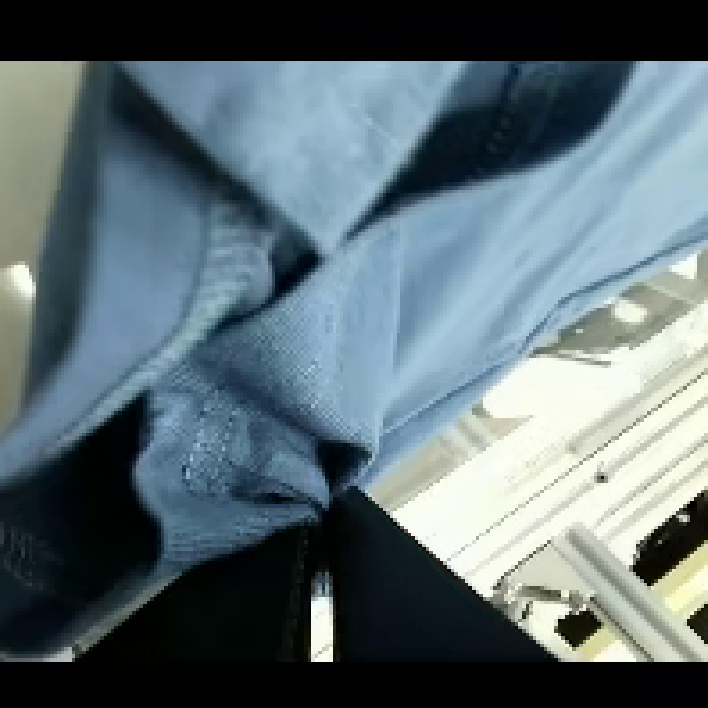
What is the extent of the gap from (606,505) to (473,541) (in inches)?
3.05

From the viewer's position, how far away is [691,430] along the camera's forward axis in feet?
1.46

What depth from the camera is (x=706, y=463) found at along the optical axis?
565 millimetres

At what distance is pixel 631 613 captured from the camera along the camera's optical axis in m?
0.37

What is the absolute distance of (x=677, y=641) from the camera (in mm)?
361

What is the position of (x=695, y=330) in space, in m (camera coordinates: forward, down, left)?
(0.373, -0.010, -0.145)

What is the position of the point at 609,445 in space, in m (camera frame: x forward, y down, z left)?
(0.416, 0.044, -0.122)

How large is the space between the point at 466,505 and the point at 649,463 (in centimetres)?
13.2

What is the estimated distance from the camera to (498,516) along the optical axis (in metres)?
0.39

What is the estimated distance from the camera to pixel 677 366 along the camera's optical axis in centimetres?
39.5

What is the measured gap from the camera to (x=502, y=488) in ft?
1.20

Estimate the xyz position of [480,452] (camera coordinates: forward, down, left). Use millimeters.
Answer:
(314, 36, -46)

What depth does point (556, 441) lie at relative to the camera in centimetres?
36.6

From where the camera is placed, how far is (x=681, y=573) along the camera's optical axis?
663mm

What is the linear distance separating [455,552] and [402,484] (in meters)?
0.11

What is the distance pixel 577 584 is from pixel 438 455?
130mm
